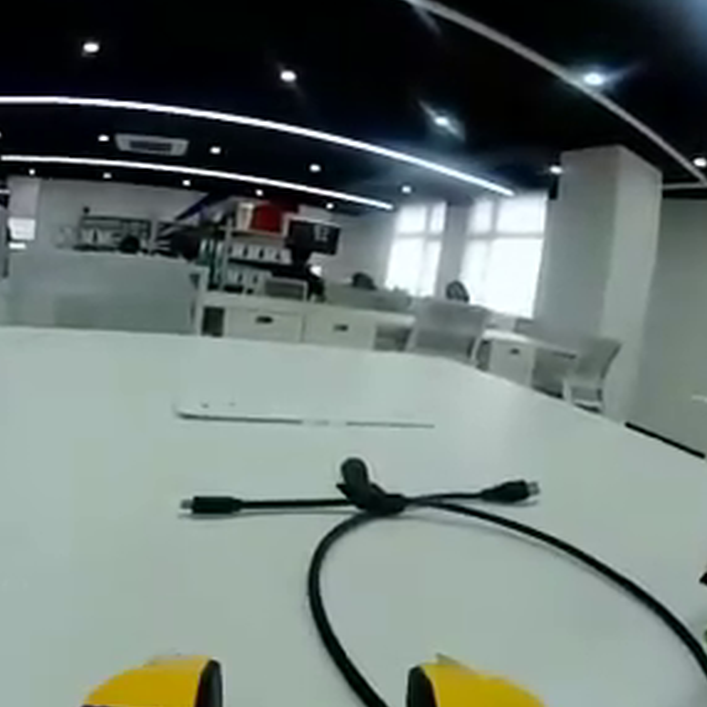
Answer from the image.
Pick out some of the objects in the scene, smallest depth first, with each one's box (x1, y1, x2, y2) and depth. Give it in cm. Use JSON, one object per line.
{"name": "office chair", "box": [7, 247, 205, 334], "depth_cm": 103.3}
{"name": "white cabinet", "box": [222, 307, 304, 344], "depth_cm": 249.3}
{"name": "white cabinet", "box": [304, 307, 378, 351], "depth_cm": 259.6}
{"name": "office chair", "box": [408, 299, 489, 363], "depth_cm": 277.6}
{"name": "white cabinet", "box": [477, 336, 536, 386], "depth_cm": 311.8}
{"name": "office chair", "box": [564, 336, 620, 413], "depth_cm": 334.6}
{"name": "computer monitor", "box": [287, 220, 341, 255], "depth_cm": 525.3}

